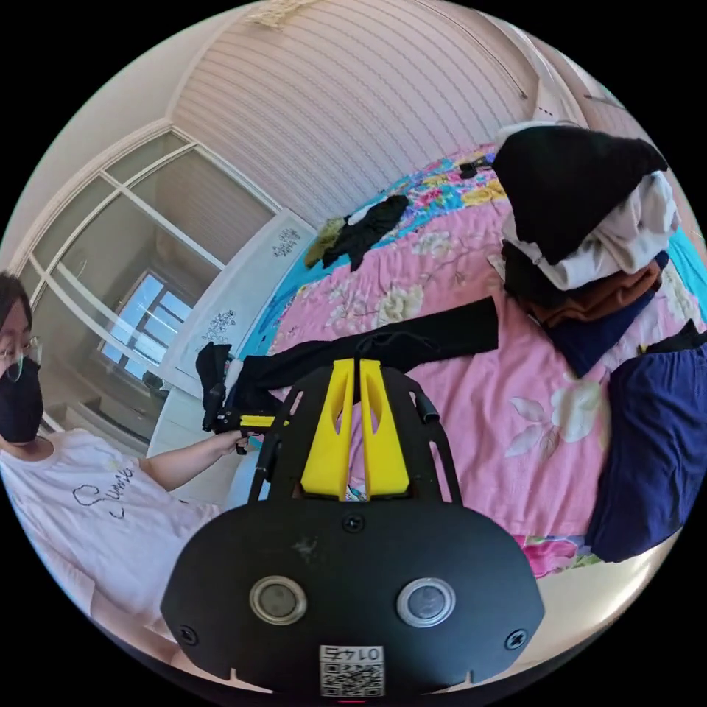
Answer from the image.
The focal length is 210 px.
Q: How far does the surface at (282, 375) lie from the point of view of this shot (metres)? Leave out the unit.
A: 0.741
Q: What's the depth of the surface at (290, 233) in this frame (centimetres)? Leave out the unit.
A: 173.2
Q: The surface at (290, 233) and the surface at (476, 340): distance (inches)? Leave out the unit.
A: 80.3
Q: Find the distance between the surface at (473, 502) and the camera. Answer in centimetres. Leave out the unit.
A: 21.4
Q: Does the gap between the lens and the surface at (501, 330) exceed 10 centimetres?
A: yes
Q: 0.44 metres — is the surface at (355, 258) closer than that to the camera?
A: no
